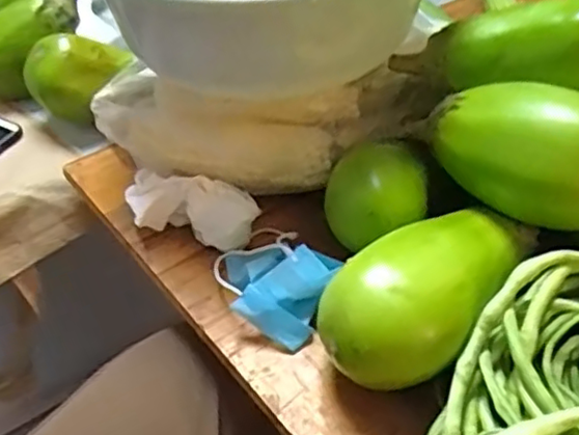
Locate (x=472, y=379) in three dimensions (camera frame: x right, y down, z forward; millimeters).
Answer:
(111, 98, 393)

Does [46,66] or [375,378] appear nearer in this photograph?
[375,378]

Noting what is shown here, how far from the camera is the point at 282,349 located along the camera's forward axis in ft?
1.55

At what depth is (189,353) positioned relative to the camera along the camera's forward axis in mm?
528

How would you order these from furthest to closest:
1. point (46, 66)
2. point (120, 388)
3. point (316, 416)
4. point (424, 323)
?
1. point (46, 66)
2. point (120, 388)
3. point (316, 416)
4. point (424, 323)

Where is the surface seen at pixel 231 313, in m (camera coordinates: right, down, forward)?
(-0.042, 0.070, 0.486)

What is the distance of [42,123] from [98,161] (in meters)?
0.12

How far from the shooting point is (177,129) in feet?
1.86

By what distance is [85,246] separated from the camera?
25.43 inches

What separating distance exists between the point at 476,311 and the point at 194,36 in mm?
258

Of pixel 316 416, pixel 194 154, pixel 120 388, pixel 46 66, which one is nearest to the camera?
pixel 316 416

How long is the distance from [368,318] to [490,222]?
0.438 ft

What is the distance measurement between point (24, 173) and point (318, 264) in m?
0.33

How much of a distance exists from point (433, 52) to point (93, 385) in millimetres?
365

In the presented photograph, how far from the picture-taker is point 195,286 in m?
0.51

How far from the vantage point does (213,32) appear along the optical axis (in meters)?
0.44

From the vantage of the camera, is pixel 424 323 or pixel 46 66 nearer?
pixel 424 323

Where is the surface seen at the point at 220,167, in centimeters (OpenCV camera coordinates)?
(-5.9, -4.2, 56.9)

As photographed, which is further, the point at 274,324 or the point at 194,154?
the point at 194,154

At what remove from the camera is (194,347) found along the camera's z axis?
0.53m

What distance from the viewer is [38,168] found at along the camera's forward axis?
642 mm

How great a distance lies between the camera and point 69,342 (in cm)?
69.8

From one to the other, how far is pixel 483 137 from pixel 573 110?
62mm
